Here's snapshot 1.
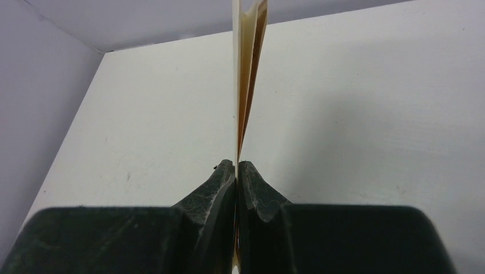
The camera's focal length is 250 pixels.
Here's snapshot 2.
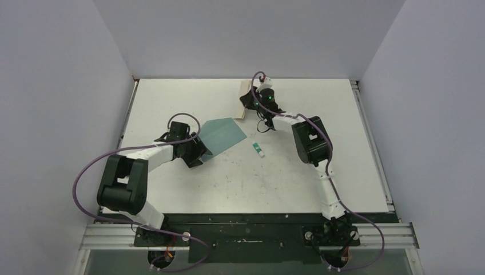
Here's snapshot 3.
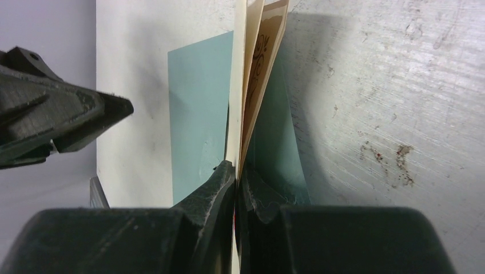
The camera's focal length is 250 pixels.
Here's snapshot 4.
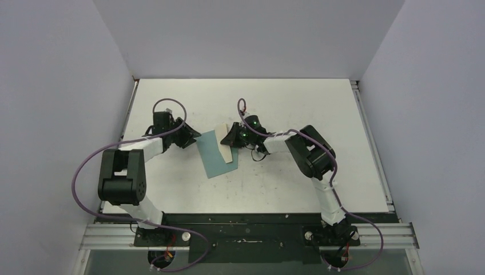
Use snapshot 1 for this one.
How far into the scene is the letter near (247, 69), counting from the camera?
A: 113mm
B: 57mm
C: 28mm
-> A: 113mm
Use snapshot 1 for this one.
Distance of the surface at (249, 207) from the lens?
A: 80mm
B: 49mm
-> A: 80mm
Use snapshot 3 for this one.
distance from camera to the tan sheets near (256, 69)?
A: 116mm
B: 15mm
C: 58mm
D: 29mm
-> A: 116mm
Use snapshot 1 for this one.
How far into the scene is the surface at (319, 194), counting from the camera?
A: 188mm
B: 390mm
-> A: 188mm
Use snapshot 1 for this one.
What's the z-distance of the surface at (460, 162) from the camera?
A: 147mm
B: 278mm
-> A: 147mm
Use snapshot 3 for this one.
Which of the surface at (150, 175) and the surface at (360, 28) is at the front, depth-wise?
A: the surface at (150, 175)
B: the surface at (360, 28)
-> B: the surface at (360, 28)
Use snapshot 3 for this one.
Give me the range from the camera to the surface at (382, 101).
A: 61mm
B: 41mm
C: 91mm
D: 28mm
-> C: 91mm
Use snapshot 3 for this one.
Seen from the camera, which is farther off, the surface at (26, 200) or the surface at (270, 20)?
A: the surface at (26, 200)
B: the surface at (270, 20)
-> A: the surface at (26, 200)
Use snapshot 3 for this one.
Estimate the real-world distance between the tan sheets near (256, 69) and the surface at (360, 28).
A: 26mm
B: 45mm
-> B: 45mm
